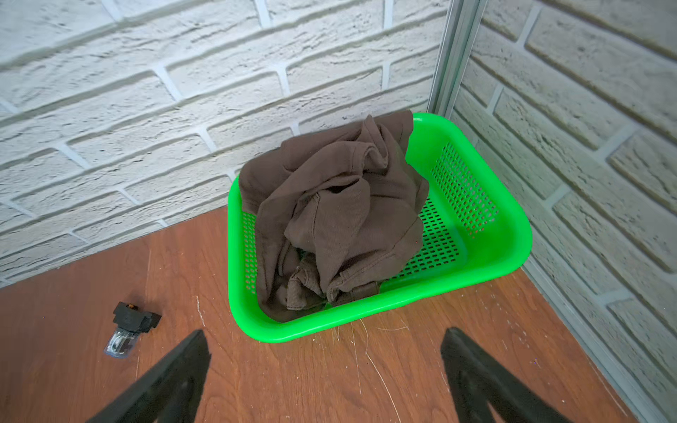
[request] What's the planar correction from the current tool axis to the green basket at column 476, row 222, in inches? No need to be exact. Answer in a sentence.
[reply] It's 8in to the right and 3in down.
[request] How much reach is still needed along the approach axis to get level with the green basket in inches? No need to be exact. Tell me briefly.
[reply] 9in.
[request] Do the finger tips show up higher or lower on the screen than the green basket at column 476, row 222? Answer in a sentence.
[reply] The finger tips are lower in the picture.
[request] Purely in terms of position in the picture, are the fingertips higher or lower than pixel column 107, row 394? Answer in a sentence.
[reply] The fingertips are higher in the picture.
